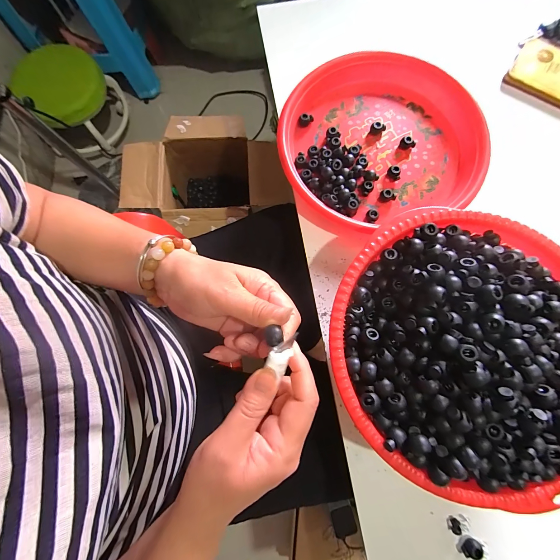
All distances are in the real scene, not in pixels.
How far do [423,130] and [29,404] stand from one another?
1.569 feet

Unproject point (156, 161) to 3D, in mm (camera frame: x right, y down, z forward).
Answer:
(-291, -278, 637)

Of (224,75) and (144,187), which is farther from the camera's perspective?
(224,75)

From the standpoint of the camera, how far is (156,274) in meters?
0.227

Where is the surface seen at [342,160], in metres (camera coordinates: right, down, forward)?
(0.078, -0.150, 0.340)

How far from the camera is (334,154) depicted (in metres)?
0.344

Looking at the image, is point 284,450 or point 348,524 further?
point 348,524

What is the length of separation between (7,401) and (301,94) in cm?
41.1

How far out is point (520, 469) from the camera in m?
0.198

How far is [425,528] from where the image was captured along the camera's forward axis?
0.274 m

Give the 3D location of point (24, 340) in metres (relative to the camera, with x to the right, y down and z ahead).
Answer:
(-0.148, 0.035, 0.157)

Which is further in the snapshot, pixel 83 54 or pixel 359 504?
pixel 83 54

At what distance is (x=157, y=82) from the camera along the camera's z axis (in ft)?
3.142

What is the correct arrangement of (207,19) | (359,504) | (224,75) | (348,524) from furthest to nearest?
(224,75) → (207,19) → (348,524) → (359,504)

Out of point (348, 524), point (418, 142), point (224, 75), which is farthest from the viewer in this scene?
point (224, 75)

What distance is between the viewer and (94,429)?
0.179 meters

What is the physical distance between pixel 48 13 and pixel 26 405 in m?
1.322

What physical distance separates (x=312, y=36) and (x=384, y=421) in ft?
1.918

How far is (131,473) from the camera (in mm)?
238

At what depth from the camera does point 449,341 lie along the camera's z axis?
207 mm

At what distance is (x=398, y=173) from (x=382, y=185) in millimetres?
22

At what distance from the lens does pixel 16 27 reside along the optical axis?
0.803m

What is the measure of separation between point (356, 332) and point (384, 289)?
5.0 centimetres
